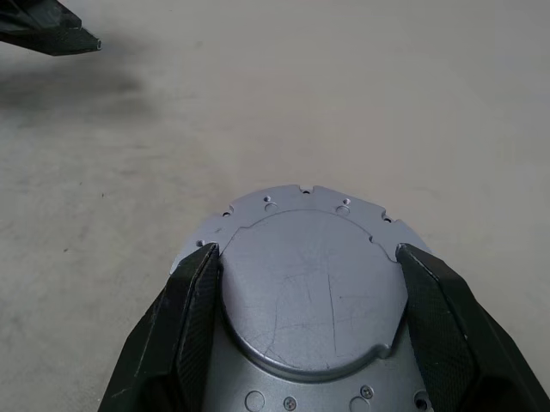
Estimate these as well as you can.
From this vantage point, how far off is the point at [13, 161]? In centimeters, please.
16.9

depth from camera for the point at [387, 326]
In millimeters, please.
86

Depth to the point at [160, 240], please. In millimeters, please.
139

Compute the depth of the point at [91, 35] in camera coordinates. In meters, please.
0.183

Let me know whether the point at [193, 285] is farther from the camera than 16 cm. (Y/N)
N

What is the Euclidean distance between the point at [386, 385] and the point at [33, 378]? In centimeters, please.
10.4

